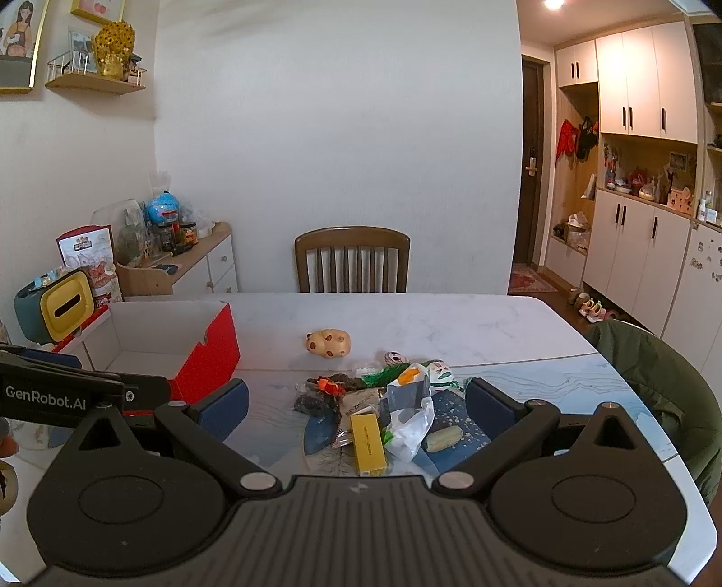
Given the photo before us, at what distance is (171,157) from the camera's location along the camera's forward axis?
48.05 inches

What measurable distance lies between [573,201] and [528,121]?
2.796 ft

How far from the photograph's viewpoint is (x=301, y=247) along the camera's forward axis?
1285 mm

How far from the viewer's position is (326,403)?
43.2 centimetres

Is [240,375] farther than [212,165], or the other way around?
[212,165]

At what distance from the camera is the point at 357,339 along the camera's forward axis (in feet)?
2.052

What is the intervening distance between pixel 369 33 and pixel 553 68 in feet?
7.638

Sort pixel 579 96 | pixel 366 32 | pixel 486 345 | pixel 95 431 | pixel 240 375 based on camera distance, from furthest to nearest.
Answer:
pixel 579 96, pixel 366 32, pixel 486 345, pixel 240 375, pixel 95 431

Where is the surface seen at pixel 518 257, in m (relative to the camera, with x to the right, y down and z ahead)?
(1.609, -0.439, 3.098)

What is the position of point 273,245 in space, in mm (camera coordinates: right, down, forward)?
(-366, -240, 1419)

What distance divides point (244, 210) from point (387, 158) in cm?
63.4

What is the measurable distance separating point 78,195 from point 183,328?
72.4cm

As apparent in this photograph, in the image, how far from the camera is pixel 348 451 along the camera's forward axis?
0.387 m

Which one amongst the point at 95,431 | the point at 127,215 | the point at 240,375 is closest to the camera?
the point at 95,431

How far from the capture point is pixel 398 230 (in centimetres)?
141.1

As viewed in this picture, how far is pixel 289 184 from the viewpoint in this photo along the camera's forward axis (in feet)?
4.300

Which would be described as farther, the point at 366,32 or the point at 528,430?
the point at 366,32

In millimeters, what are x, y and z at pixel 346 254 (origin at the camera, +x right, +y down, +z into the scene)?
(-46, -186, 1346)

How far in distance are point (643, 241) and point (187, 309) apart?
2478 millimetres

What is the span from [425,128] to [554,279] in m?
2.208

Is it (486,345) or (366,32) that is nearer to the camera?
(486,345)

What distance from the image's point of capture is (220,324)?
491 mm

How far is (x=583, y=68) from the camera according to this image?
70.39 inches
